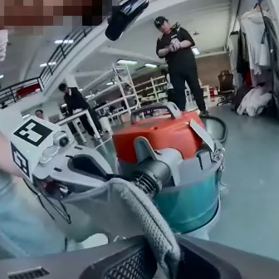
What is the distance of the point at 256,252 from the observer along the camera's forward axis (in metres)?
0.192

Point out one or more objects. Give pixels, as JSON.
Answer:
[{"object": "bystander", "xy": [175, 52]}]

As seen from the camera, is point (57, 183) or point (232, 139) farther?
point (232, 139)

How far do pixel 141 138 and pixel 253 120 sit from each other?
174.2 centimetres

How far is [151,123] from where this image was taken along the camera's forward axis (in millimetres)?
326

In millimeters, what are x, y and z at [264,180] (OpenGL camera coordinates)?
(674, -185, -452)

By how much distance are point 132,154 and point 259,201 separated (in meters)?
0.612

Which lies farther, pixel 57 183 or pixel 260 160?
pixel 260 160

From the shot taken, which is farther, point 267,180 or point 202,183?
point 267,180

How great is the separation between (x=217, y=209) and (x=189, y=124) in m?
0.372

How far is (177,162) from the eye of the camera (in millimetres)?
253

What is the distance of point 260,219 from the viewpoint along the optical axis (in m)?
0.292

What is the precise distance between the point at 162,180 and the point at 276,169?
81.1 cm

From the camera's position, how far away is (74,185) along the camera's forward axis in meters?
0.185

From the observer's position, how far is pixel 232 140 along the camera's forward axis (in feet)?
3.149

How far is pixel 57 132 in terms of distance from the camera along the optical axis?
0.745ft

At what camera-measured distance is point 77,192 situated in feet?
0.630

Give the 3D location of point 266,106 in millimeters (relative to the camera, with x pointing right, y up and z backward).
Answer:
(1631, 557, -1193)
